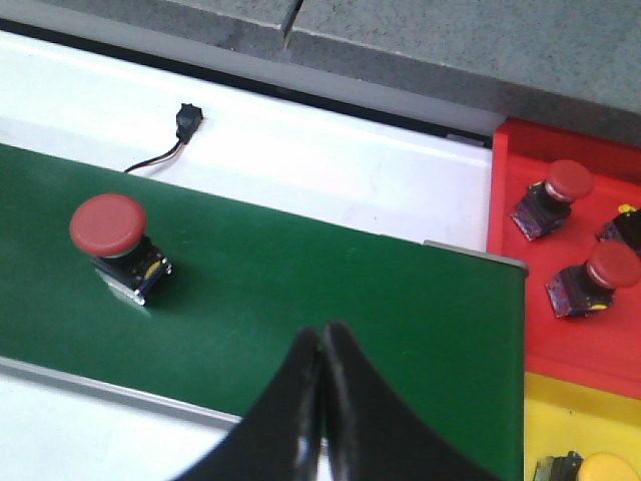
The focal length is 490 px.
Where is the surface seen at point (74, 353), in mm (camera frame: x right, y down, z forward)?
(-153, 75, 303)

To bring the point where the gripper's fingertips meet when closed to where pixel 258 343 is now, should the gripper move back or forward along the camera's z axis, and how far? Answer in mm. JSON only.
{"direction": "forward", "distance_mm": 200}

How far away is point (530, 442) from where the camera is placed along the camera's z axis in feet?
1.19

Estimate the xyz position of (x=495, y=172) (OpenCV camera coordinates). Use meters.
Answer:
(0.157, -0.052, 0.451)

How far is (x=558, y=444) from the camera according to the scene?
0.36 m

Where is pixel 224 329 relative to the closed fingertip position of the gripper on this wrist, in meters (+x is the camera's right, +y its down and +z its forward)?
(-0.065, 0.033, 0.202)

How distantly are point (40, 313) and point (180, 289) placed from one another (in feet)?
0.28

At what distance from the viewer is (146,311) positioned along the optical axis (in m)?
0.32

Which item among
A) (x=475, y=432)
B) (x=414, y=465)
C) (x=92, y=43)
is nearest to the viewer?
(x=414, y=465)

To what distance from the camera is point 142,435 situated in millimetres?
348

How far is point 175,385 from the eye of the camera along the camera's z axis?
299 mm

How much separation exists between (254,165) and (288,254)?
14.6cm

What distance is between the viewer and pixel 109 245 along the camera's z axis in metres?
0.26

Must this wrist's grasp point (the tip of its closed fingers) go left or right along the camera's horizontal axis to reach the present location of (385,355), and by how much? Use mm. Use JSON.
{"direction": "right", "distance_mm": 39}

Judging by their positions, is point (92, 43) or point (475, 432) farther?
point (92, 43)

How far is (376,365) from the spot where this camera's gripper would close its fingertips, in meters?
0.21

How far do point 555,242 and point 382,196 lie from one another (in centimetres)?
16.3

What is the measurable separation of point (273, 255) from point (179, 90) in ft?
0.83

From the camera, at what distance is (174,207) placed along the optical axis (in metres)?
0.36

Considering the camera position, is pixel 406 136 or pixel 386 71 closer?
pixel 386 71

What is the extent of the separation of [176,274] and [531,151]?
0.36 meters

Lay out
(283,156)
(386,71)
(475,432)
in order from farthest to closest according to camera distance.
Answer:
(283,156)
(386,71)
(475,432)

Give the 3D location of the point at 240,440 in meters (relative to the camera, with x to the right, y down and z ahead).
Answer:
(-0.012, 0.030, 0.071)

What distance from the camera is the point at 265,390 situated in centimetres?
8.6

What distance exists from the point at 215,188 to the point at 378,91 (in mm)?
184

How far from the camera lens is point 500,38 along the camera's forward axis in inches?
17.81

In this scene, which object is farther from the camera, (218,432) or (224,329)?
(218,432)
